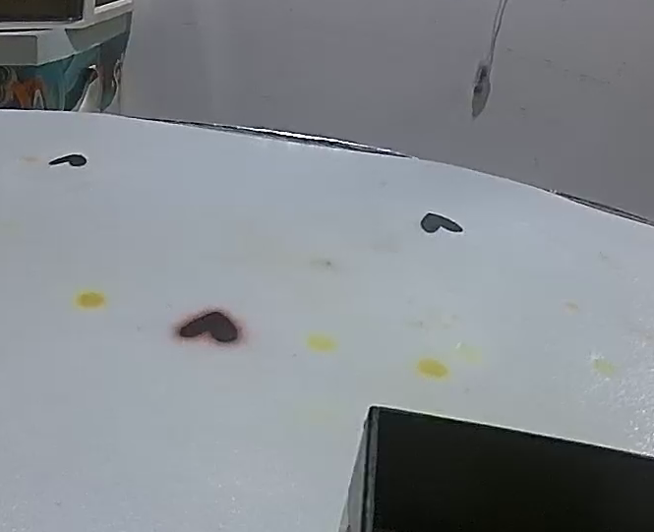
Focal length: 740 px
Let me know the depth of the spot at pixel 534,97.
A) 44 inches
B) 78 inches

A)

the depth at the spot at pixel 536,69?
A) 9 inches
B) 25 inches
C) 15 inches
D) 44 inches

D)

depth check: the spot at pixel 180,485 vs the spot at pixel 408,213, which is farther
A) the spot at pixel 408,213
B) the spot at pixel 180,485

A)

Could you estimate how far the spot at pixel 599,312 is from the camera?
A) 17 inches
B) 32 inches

A)

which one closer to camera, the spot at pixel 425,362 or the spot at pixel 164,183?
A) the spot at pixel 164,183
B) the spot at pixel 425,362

B)

